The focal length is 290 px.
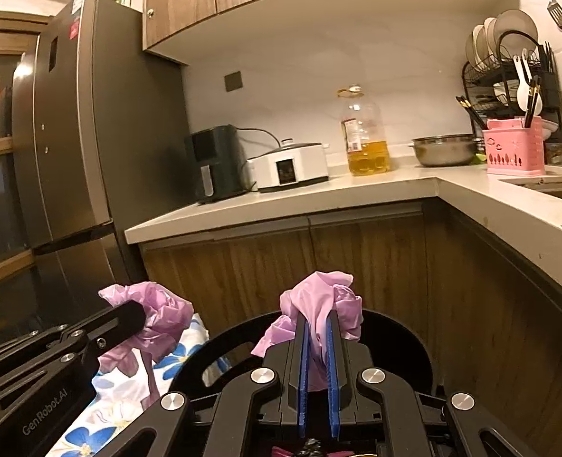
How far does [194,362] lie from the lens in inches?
10.06

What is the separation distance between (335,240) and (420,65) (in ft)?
3.006

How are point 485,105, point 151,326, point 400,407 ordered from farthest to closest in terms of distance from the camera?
1. point 485,105
2. point 151,326
3. point 400,407

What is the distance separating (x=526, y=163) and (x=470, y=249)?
237 mm

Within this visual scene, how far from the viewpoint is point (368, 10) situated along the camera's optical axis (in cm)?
95.2

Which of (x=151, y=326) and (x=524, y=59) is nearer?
(x=151, y=326)

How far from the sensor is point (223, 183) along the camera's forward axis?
3.666 ft

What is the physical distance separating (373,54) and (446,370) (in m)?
1.260

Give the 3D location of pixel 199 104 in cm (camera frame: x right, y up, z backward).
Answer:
(-41.9, 62.1, -132.2)

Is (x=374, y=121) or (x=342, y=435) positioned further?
(x=374, y=121)

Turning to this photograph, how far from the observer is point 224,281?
859 millimetres

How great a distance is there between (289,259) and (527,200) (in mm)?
605

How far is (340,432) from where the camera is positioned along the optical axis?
0.205 ft

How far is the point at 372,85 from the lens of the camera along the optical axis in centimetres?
109.8

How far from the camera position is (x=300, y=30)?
1112 millimetres

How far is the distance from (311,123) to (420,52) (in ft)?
1.966

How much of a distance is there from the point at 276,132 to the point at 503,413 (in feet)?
4.137

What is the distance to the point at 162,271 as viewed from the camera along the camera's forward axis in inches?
36.45

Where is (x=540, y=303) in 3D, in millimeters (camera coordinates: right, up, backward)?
(286, -79, -215)

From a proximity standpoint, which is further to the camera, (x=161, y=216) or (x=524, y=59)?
(x=161, y=216)

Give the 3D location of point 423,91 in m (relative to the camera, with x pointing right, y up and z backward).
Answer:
(0.592, 0.608, -1.036)

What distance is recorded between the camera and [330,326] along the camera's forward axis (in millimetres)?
107

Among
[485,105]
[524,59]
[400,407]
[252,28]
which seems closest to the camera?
[400,407]
